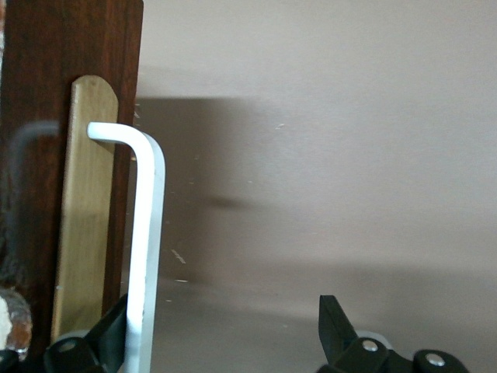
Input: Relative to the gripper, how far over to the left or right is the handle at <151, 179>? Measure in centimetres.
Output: Probably 3.1 centimetres left.
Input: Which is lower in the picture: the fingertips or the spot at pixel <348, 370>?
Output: The spot at pixel <348, 370> is lower in the picture.
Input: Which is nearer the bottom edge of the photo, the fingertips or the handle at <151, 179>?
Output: The fingertips are closer to the bottom edge than the handle at <151, 179>.
